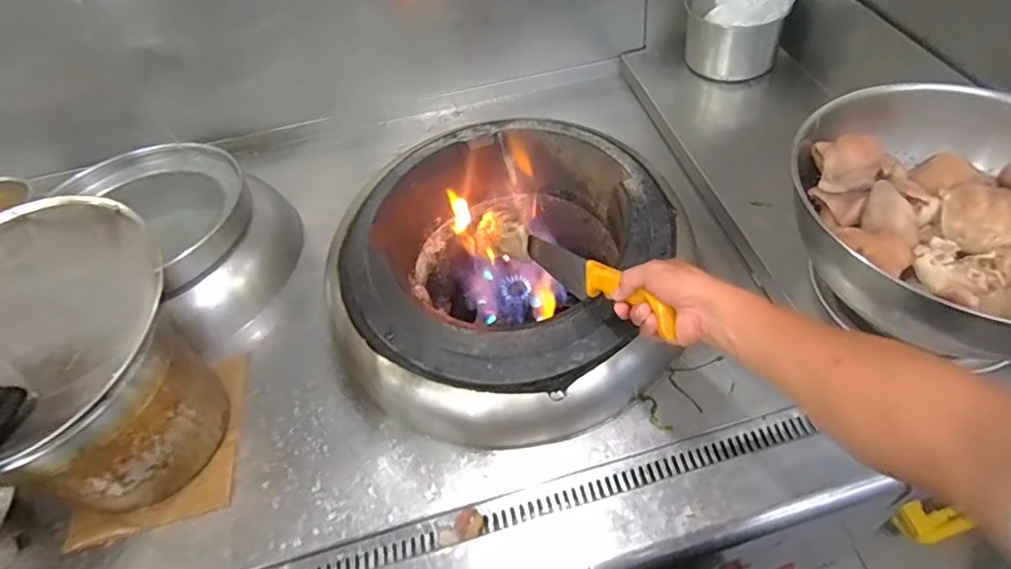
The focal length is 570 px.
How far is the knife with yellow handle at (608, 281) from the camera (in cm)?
67.6
